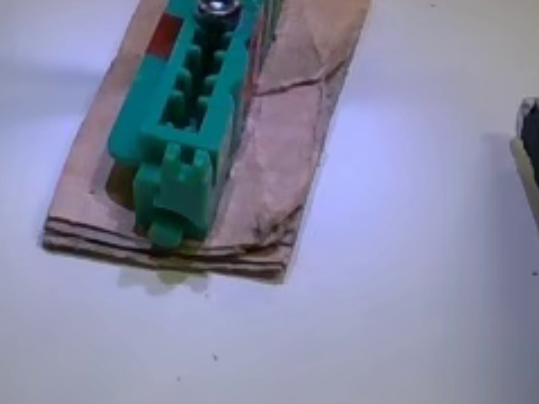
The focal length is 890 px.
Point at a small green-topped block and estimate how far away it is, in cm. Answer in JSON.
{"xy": [177, 132], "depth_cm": 9.0}
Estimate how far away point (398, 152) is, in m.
0.109
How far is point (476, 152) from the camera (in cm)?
10.9
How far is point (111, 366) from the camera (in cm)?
9.0
